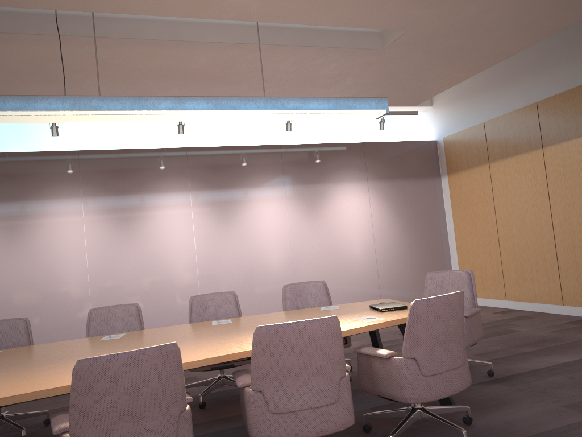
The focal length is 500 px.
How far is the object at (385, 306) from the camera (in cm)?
420.5
